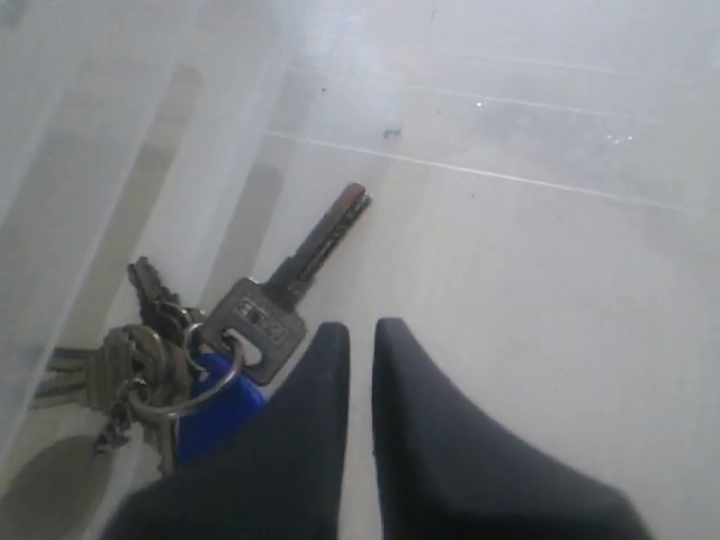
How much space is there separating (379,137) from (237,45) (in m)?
0.107

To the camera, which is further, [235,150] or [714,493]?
[235,150]

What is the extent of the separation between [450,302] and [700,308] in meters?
0.089

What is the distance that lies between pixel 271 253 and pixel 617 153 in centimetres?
15.5

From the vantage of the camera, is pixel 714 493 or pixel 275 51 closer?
pixel 714 493

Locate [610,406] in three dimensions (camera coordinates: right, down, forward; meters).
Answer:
(0.090, 0.058, 0.199)

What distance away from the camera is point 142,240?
0.280 meters

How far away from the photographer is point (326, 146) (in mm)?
269

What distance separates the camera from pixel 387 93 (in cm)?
27.0

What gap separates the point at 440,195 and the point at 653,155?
0.281 ft

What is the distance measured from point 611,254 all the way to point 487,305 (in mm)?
51

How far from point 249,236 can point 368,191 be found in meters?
0.061

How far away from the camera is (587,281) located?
0.707 feet

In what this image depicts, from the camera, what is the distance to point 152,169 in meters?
0.294

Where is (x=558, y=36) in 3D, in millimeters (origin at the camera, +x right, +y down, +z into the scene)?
(92, -95, 256)

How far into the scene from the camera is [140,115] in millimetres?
311

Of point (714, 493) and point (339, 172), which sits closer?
point (714, 493)

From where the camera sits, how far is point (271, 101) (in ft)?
0.943

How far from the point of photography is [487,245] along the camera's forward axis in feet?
0.757

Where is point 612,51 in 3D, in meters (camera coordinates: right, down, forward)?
(0.112, -0.085, 0.246)

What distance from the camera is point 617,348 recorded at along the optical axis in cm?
20.5
